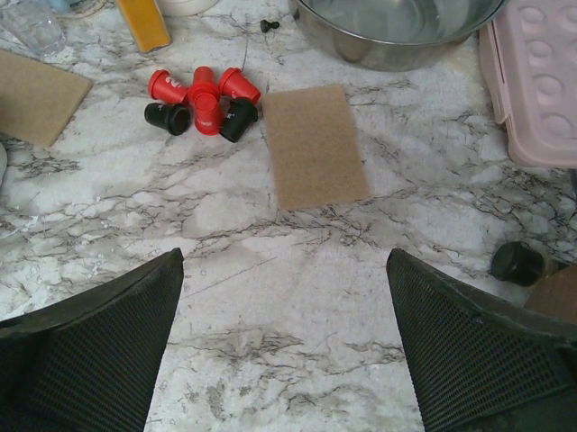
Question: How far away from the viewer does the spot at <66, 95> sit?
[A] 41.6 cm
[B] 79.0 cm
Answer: A

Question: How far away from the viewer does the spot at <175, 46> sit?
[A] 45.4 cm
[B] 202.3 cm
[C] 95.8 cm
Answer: A

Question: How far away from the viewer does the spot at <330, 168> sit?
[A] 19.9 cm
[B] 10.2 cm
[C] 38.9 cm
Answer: C

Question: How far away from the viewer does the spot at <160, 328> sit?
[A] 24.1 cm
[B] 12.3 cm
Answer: B

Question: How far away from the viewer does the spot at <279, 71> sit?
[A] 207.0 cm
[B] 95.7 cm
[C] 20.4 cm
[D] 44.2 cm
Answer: D

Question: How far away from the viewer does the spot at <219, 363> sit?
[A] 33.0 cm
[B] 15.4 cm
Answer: A

